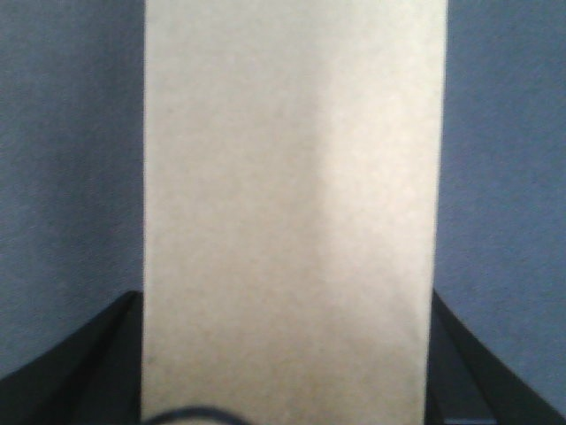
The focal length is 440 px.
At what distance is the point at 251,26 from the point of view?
77mm

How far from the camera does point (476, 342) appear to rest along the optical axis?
0.086 metres

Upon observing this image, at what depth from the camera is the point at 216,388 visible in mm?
76

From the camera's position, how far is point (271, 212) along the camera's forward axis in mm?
78

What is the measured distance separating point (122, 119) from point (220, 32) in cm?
19.3

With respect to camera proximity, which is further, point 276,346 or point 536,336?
point 536,336

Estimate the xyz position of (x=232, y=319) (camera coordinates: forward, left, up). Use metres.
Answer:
(0.077, 0.007, -0.022)

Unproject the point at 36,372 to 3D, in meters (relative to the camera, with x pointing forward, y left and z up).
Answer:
(0.072, 0.039, -0.029)

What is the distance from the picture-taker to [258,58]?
7.7cm

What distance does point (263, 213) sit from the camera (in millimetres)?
78

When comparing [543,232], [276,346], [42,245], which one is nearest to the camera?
[276,346]

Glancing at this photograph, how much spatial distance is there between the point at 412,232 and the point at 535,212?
0.827 ft

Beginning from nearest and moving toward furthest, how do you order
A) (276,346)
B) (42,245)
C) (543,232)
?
(276,346)
(42,245)
(543,232)

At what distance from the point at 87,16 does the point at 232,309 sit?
233 mm

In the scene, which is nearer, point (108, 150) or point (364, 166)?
point (364, 166)

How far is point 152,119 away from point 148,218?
0.69 inches

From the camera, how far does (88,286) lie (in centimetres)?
25.8

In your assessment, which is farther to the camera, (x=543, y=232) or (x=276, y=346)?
(x=543, y=232)

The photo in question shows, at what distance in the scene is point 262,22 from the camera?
77mm

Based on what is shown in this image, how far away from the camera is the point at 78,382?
7.5 cm

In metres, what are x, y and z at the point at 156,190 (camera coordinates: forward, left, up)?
(0.079, 0.021, 0.001)

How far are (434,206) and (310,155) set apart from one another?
0.081 feet

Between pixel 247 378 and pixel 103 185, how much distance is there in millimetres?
205
